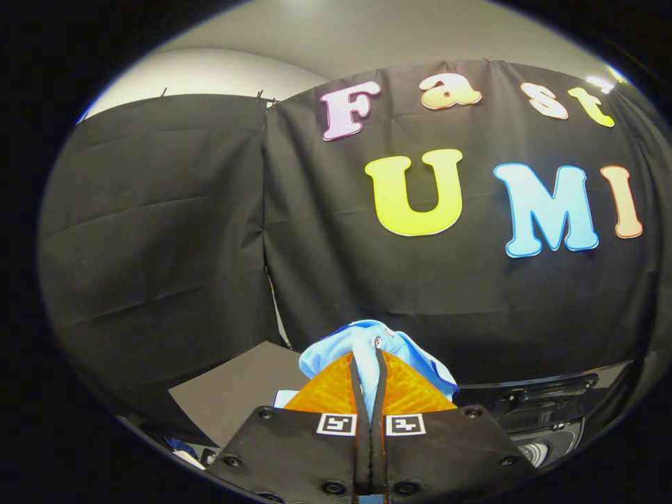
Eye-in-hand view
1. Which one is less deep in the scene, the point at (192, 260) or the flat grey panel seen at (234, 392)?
the flat grey panel seen at (234, 392)
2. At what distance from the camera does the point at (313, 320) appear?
88.4 centimeters
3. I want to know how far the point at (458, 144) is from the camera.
59.6 centimeters
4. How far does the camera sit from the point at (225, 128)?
79.5 centimeters
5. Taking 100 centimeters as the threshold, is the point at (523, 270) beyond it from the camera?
no
